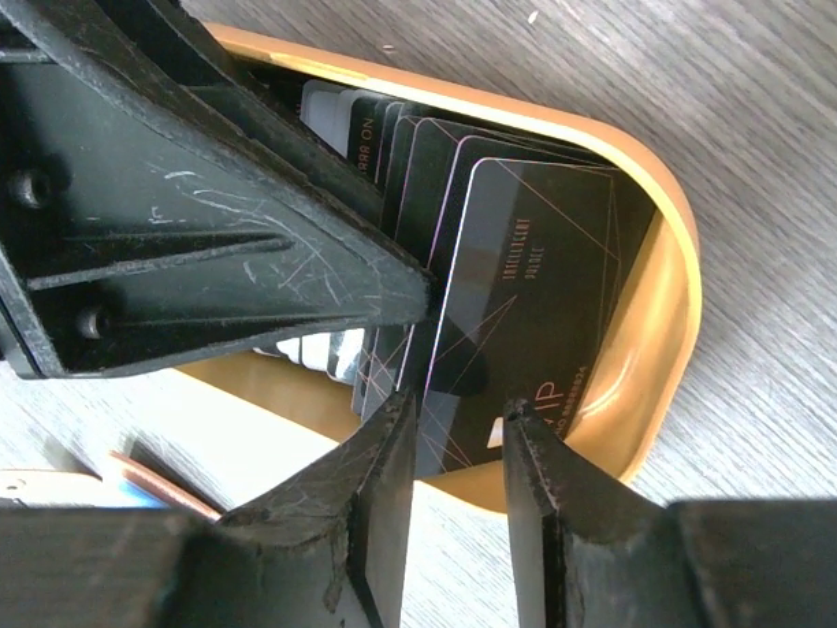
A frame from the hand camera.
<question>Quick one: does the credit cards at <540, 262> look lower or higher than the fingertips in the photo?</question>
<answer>The credit cards at <540, 262> is higher in the photo.</answer>
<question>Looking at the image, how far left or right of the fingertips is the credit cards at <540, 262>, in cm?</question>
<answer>The lateral move that lines the hand up with the credit cards at <540, 262> is 1.9 cm right.</answer>
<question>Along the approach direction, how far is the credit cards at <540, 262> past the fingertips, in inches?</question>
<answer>The gripper's remaining advance to be level with the credit cards at <540, 262> is 0.7 in.</answer>
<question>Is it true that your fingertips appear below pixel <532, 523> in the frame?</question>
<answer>No.</answer>
